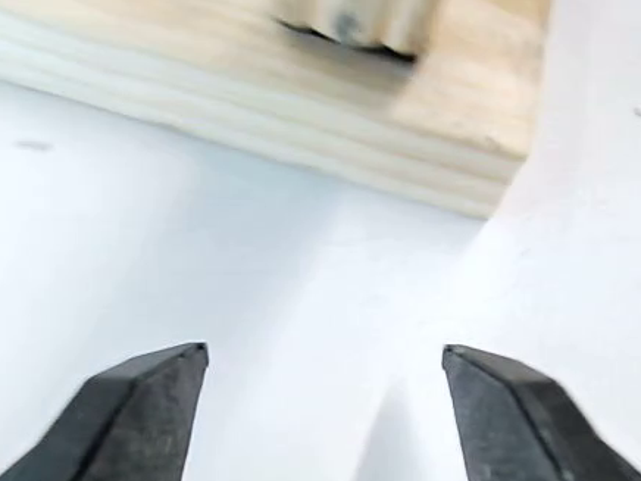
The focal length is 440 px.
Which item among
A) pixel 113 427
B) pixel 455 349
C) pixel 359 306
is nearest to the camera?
pixel 113 427

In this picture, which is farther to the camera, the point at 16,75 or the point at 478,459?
the point at 16,75

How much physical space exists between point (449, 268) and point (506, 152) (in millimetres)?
37

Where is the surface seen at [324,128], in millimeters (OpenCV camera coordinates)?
(1, -34, 144)

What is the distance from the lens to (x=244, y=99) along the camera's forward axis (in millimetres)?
145

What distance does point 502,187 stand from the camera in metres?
0.142

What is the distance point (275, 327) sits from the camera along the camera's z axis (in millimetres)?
127

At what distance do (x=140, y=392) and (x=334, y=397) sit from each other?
6.1cm

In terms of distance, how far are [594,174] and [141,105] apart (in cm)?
15.8

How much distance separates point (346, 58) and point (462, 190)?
5.3cm

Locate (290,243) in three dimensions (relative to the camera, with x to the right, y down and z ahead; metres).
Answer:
(-0.010, 0.001, 0.143)

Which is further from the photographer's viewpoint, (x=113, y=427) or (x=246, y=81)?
(x=246, y=81)

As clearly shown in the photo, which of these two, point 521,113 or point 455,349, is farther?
point 521,113

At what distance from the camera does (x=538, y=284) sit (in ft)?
0.463

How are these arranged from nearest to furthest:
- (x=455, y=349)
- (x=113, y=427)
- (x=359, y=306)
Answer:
(x=113, y=427) → (x=455, y=349) → (x=359, y=306)

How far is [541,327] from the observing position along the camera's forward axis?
0.438ft

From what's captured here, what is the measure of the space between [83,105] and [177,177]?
0.151 feet

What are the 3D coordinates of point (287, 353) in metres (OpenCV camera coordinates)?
(-0.009, 0.032, 0.123)

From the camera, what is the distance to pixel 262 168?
158mm

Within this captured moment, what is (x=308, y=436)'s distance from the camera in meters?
0.109

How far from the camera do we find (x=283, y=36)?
146 mm

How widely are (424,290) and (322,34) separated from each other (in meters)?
0.082

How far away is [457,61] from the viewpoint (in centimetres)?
14.7
